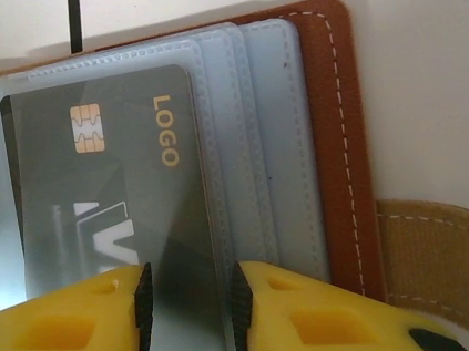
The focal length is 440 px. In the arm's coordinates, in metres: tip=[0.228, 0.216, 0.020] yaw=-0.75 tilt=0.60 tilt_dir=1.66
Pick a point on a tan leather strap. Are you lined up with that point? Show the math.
Tan leather strap: at (461, 265)
Spot straight below the gripper: (194, 285)
Offset right in the picture ≈ 0.050 m
Offset up in the picture ≈ 0.010 m
Picture right, in the arm's axes = (cos(yaw), sin(yaw)) = (cos(-0.75), sin(-0.75)) = (0.732, -0.682)
Picture up, in the arm's axes = (-sin(yaw), cos(yaw)) = (0.682, 0.732)
Move = offset right × picture right + offset up × picture up = 0.050 × (0.732, -0.682) + 0.010 × (0.682, 0.732) = (0.043, -0.027) m
Target = tip + move = (0.228, 0.216) + (0.043, -0.027) = (0.271, 0.189) m
Length of the move = √(0.043² + (-0.027)²) = 0.051 m
Lined up (within 0.02 m)? 0.051 ≥ 0.02, so no
